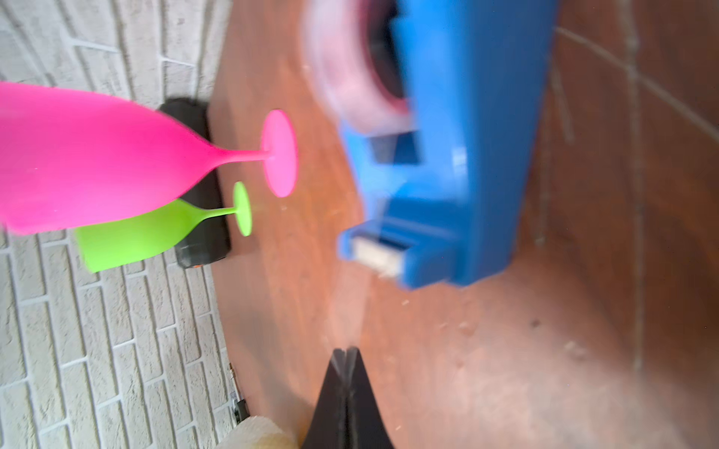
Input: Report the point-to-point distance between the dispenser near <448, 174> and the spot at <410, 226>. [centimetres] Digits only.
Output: 2.3
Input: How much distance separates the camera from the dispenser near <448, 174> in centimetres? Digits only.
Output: 7.1
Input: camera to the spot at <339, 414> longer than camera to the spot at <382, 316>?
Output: No
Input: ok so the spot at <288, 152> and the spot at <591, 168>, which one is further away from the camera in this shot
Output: spot at <288, 152>
